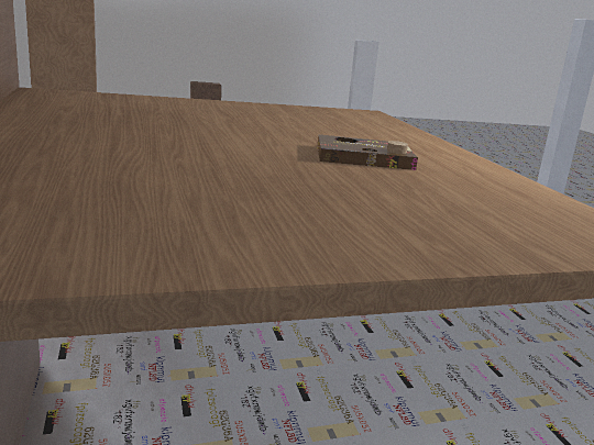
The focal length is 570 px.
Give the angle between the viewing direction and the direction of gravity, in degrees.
70 deg
